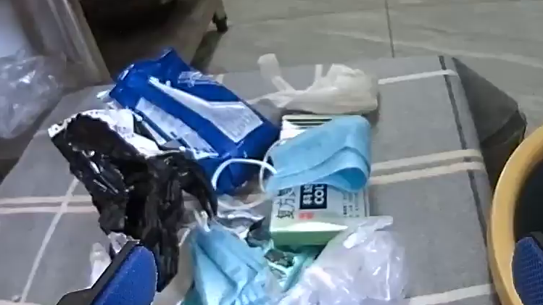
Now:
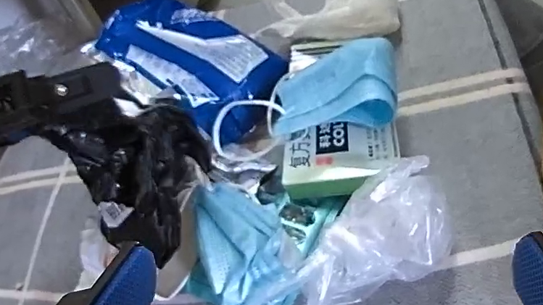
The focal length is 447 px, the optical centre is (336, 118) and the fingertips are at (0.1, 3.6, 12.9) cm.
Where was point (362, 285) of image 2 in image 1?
out of view
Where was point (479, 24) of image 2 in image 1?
[446, 110]
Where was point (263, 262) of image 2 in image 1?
[251, 291]
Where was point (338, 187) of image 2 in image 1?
[316, 238]
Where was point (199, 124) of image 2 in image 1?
[204, 173]
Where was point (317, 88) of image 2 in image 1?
[305, 154]
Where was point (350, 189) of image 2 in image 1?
[325, 240]
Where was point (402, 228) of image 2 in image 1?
[367, 271]
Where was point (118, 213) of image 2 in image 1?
[125, 241]
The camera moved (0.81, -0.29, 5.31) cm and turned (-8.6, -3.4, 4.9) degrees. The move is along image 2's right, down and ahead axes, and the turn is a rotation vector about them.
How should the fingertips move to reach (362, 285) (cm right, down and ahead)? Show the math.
Match in image 1: out of view, so can't triangulate
Depth by eye ≈ 20.6 cm
Right of the camera ≈ 1.2 cm
Down from the camera ≈ 8.1 cm
From the fingertips = (right, down, depth) - fingertips = (1.2, 8.1, 20.6) - (0.1, 3.6, 12.9) = (1.1, 4.5, 7.7) cm
Between the fingers? no
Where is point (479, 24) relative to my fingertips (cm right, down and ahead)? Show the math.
Match in image 1: (446, 110)
Lens distortion: small
With the camera's turn undone = (446, 110) rotated by (8.6, 3.4, -4.9) degrees = (473, 31)
Parallax in y = 31 - 24 = 7 px, too small to triangulate
Depth by eye ≈ 33.3 cm
Right of the camera ≈ 11.2 cm
Down from the camera ≈ -7.4 cm
From the fingertips = (right, down, depth) - fingertips = (11.2, -7.4, 33.3) - (0.1, 3.6, 12.9) = (11.1, -11.0, 20.4) cm
Between the fingers? no
